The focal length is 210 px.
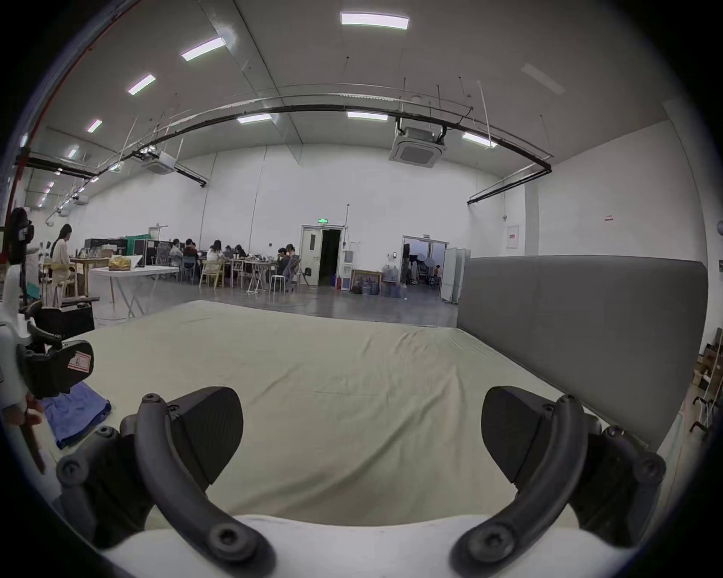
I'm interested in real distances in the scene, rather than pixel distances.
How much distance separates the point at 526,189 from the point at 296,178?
851.5cm

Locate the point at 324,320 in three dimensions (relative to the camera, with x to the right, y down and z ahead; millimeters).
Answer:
(-220, 190, 1273)

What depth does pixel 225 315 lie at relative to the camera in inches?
42.72

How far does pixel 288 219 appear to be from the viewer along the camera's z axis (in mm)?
7103

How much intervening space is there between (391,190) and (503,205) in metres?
4.81

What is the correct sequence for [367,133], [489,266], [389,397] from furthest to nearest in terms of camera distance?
1. [367,133]
2. [489,266]
3. [389,397]

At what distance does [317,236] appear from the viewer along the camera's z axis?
23.785 ft

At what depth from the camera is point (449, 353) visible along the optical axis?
91.1 cm

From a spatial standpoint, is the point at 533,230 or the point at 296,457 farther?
the point at 533,230

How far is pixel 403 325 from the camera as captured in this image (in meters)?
1.35

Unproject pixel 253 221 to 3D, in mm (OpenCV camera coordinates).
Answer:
(-3990, -2525, 7027)

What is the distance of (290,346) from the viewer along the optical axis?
82.8 cm

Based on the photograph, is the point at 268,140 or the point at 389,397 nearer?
the point at 389,397

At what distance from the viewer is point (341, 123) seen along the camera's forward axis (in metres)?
5.45

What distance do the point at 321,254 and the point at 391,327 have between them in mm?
6566

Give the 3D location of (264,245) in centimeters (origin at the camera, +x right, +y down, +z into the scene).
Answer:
(-349.3, -159.0, 717.6)

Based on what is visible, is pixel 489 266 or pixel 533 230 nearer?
pixel 489 266

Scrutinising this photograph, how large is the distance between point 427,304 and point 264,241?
5.96 meters

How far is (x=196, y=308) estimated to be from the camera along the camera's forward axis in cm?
111.0

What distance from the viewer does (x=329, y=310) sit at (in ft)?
13.71

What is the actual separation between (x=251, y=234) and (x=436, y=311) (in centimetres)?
675.0

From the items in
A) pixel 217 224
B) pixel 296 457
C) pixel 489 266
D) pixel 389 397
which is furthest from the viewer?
pixel 217 224

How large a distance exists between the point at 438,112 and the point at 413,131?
82.09 inches
